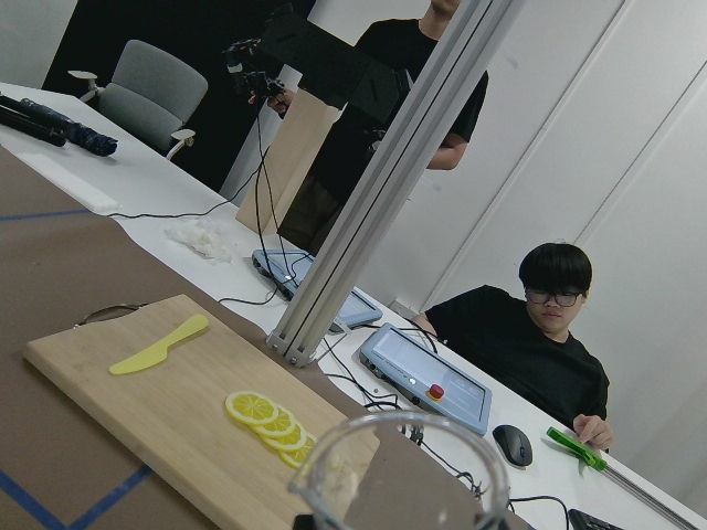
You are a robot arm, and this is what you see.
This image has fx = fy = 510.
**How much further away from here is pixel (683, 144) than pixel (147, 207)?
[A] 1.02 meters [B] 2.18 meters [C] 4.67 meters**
A

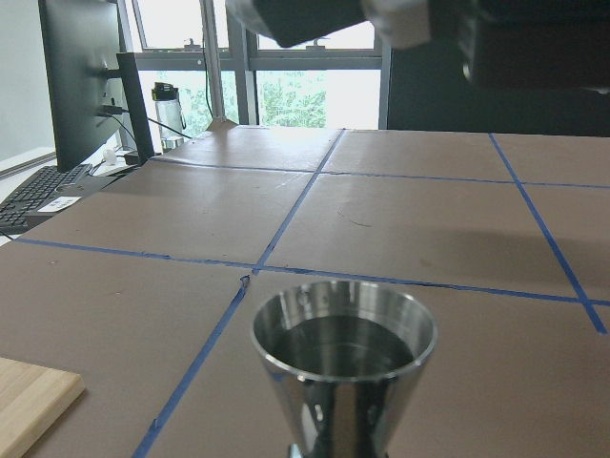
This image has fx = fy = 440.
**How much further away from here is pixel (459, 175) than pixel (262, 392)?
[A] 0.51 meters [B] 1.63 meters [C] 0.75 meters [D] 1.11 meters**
A

